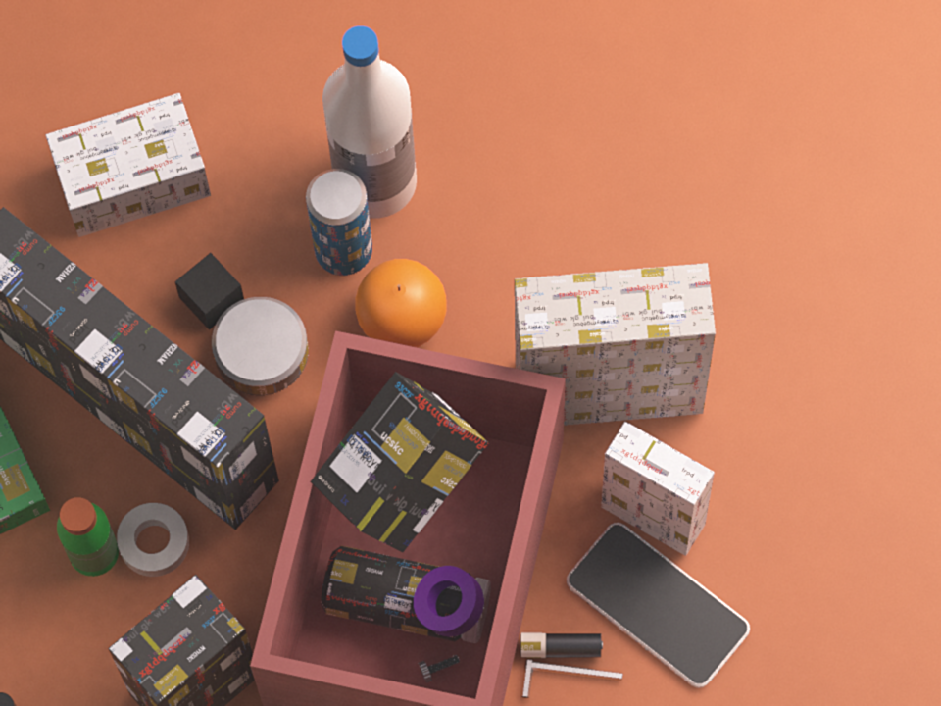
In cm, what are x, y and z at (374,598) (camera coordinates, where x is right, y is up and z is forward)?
(-8.2, -21.2, 290.5)

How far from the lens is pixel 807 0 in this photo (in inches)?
124.17

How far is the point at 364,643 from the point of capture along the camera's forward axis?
2951 millimetres

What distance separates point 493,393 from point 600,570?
19.6 centimetres

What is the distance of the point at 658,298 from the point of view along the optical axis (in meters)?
2.831

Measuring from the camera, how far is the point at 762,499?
299.2cm

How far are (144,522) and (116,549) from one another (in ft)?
0.116

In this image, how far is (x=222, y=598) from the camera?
9.742 ft

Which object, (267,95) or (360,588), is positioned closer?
(360,588)

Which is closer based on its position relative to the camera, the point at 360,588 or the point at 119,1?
the point at 360,588

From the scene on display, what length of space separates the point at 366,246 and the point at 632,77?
1.013 feet

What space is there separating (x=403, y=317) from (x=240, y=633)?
34.9 cm

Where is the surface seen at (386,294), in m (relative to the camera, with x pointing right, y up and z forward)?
(-0.074, 0.052, 2.983)

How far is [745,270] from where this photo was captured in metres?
3.065

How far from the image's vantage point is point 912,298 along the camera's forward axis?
3053 mm

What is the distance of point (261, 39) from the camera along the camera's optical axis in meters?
3.149

